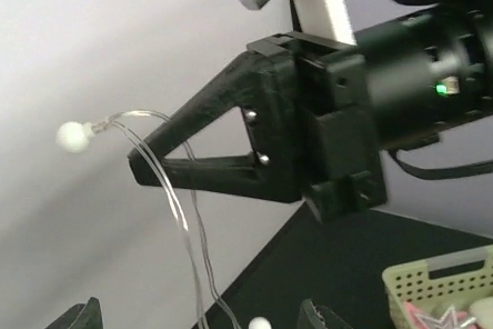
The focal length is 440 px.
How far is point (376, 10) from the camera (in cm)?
69.3
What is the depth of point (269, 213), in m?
0.825
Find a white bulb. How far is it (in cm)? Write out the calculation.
Pixel: (74, 136)
Edges: (56, 135), (91, 139)
Apparent size = √((91 - 56)² + (139 - 135)²) = 35 px
Physical size ≈ 1.5 cm
Depth = focal length × physical size / apparent size = 440 × 1.5 / 35 = 18.9 cm
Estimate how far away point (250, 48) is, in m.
0.212
